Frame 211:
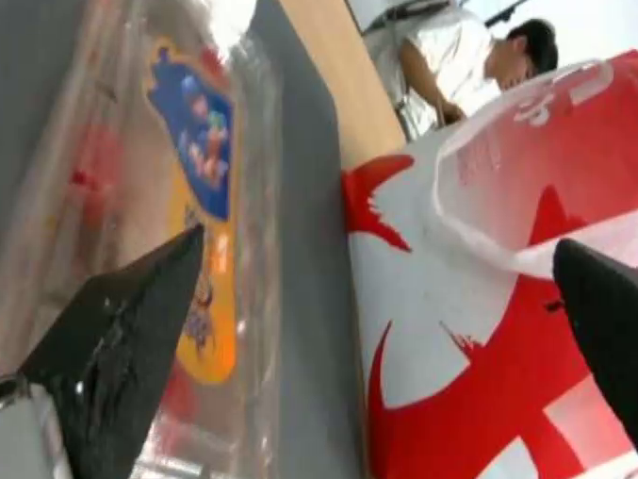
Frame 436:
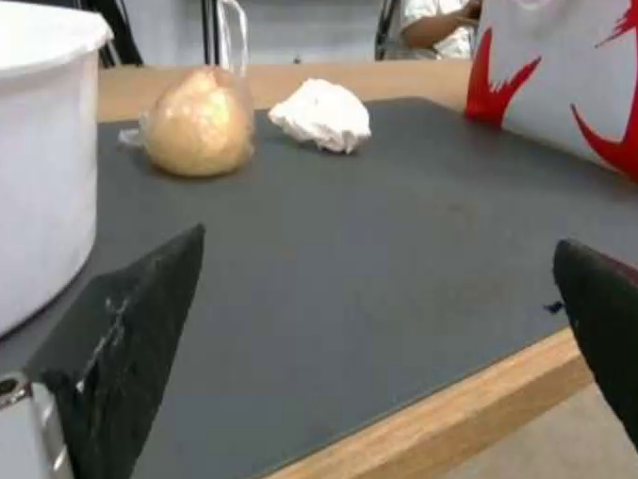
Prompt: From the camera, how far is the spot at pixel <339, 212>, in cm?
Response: 34.1

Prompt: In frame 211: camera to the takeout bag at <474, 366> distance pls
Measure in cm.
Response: 31.7

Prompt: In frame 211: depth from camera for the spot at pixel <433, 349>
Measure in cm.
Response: 33.9

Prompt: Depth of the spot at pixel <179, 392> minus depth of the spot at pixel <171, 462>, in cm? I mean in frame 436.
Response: 2.6

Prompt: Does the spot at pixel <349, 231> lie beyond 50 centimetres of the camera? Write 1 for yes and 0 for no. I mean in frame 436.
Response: 0

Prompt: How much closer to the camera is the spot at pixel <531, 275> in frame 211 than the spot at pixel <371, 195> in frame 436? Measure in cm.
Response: 8.5

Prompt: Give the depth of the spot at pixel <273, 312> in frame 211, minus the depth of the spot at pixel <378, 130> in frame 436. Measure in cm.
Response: -20.0

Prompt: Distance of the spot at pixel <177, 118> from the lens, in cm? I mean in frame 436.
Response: 35.5

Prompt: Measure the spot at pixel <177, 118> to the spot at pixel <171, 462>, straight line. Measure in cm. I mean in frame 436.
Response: 23.2

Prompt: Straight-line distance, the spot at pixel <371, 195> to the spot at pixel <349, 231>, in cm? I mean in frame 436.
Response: 5.9

